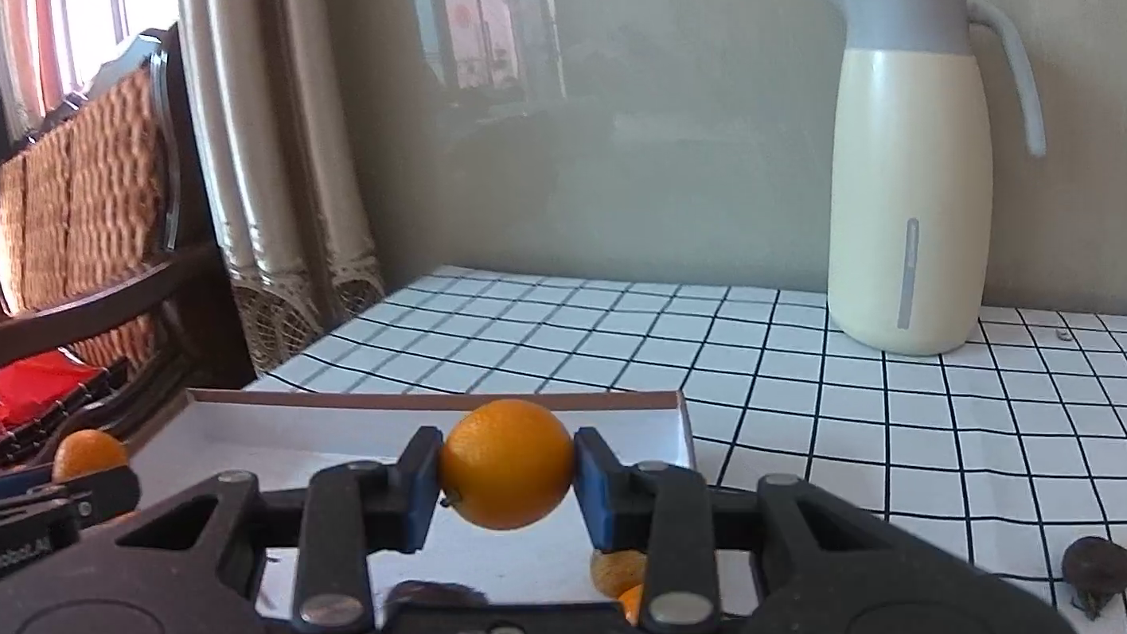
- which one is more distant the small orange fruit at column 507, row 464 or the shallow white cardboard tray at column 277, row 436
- The shallow white cardboard tray
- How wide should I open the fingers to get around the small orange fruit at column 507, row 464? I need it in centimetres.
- 2.9 cm
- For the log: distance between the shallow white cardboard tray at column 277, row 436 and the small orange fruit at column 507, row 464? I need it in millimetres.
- 290 mm
